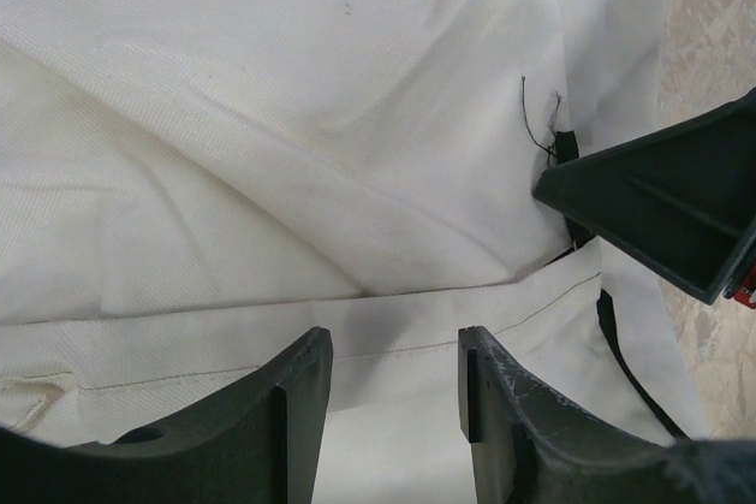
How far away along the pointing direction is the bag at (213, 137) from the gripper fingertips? Something like 4.0 cm.
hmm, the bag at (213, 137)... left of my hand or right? Left, judging by the image.
